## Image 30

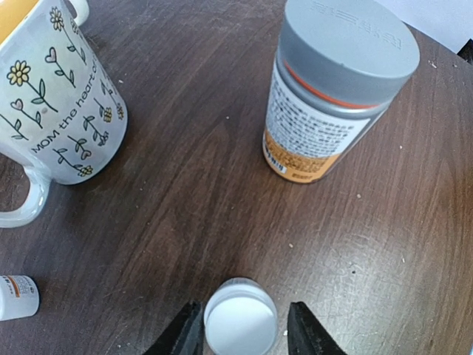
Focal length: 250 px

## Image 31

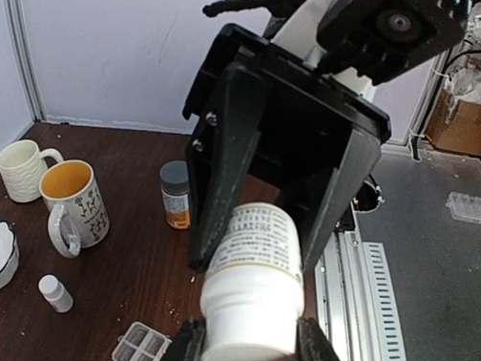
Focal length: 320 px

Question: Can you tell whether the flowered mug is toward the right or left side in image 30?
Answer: left

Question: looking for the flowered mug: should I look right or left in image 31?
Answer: left

